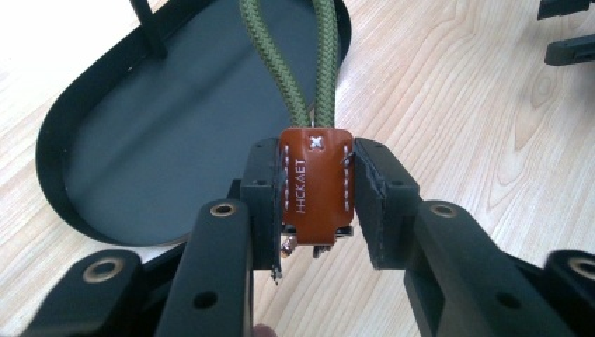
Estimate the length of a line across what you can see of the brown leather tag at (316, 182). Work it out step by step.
Actual span ≈ 3.6 cm
Endpoints: (316, 128), (316, 245)
Apparent span = 245 - 128 = 117 px
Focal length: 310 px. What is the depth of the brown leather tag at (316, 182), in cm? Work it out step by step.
Depth = focal length * actual span / apparent span = 310 * 3.6 / 117 = 9.5 cm
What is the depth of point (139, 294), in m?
0.060
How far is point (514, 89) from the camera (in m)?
0.317
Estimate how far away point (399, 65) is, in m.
0.308
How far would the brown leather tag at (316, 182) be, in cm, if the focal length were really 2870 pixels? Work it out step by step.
Depth = focal length * actual span / apparent span = 2870 * 3.6 / 117 = 88.3 cm
